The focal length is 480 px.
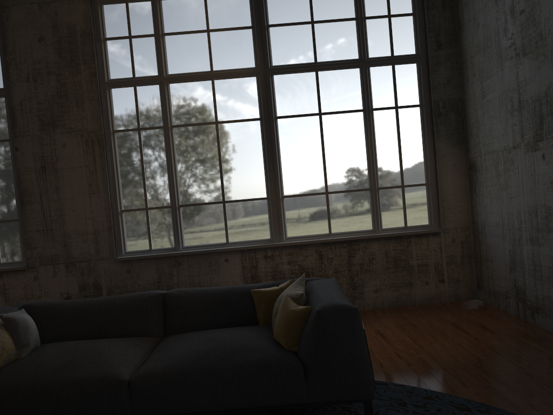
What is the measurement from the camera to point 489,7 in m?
5.32

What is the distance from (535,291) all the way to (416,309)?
4.90ft

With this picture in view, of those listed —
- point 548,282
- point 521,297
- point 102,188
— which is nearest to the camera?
point 548,282

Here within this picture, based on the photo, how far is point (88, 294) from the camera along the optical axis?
620 cm

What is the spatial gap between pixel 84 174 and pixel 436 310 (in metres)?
4.76

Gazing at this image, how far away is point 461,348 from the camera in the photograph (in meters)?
4.42

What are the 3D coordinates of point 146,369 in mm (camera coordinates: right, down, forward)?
(-800, 905, 2950)

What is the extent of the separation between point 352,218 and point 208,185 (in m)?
1.94

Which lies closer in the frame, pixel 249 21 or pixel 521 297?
pixel 521 297

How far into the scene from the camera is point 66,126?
241 inches

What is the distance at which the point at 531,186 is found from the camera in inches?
189

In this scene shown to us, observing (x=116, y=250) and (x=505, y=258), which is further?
(x=116, y=250)

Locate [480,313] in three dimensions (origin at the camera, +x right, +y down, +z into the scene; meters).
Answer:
(2.39, 1.06, 5.61)

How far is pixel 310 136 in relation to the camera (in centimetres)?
627

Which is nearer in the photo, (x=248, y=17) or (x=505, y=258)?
(x=505, y=258)

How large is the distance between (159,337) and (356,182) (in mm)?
3528

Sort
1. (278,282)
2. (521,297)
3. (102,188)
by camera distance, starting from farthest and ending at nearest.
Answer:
(102,188) > (521,297) > (278,282)

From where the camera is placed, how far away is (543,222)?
15.3 ft

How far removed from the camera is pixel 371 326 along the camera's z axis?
544cm

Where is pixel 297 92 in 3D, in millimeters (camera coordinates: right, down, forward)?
(271, -1706, 6246)

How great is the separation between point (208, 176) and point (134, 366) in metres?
3.52

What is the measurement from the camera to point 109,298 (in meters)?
3.87

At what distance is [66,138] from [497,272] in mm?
5595
